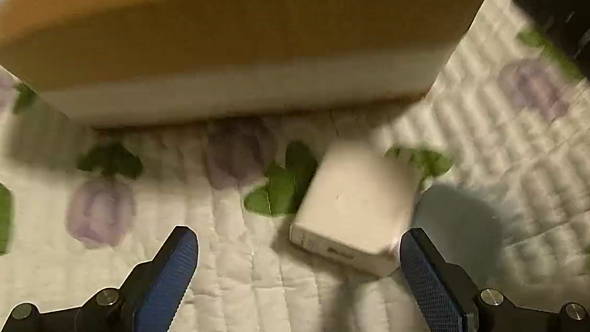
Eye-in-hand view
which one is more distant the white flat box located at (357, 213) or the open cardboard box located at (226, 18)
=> The white flat box
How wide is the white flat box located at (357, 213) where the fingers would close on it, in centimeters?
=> Approximately 4.8cm
